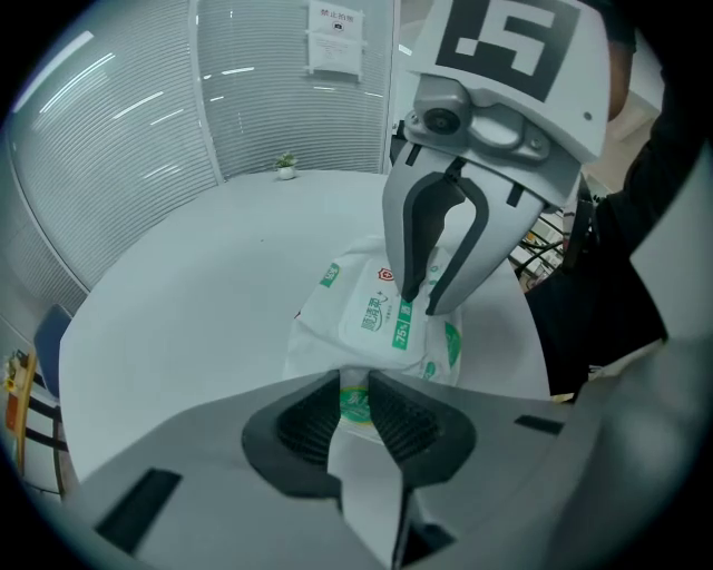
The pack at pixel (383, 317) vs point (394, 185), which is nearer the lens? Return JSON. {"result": "point (394, 185)"}
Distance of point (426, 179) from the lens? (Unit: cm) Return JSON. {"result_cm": 9.3}
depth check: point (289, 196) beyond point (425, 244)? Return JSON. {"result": true}
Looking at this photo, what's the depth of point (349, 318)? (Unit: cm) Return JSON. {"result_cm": 13.2}
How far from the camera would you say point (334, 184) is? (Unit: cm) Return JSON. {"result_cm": 46.5}
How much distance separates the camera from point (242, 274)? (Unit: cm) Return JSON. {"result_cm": 21.2}
